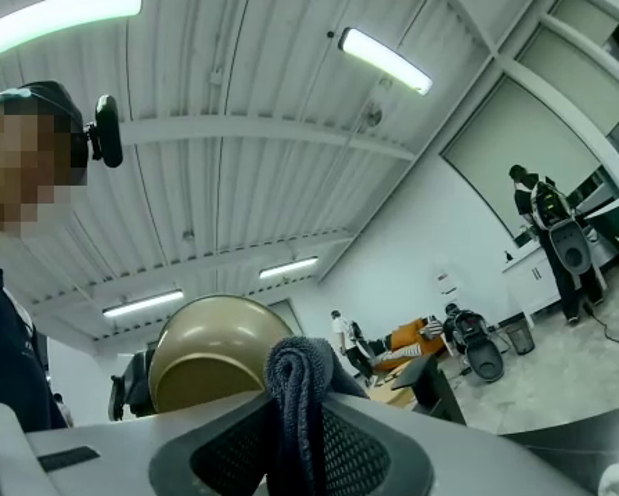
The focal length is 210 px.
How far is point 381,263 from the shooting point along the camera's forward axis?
4.071m

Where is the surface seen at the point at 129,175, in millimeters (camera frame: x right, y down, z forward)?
(-1548, -715, 1477)

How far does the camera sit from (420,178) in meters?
3.279

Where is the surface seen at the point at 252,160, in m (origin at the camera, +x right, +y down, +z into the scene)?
(-0.575, -0.934, 2.123)

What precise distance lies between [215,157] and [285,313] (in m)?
3.912

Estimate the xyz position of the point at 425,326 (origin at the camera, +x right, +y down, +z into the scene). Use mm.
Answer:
(1917, 1199, 3023)

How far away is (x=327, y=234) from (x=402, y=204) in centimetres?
147.5

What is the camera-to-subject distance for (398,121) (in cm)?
256.2

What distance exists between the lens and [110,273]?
6.705ft

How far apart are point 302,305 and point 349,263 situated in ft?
5.142

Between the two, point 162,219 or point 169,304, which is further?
point 169,304

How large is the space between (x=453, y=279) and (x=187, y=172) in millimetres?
3633

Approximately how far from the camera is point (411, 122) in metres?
2.669

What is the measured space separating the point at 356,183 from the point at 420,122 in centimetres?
130.3

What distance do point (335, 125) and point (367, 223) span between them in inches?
91.76

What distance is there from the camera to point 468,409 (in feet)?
3.752

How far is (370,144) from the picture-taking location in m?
2.474

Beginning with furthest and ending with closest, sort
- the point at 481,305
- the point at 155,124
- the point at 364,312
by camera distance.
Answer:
the point at 364,312, the point at 481,305, the point at 155,124

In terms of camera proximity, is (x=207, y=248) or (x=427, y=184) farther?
(x=427, y=184)

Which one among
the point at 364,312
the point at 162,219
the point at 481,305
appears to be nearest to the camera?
the point at 162,219

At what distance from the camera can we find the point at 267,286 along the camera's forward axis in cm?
491.7

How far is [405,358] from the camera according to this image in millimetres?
2893

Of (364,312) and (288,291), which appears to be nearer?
(364,312)
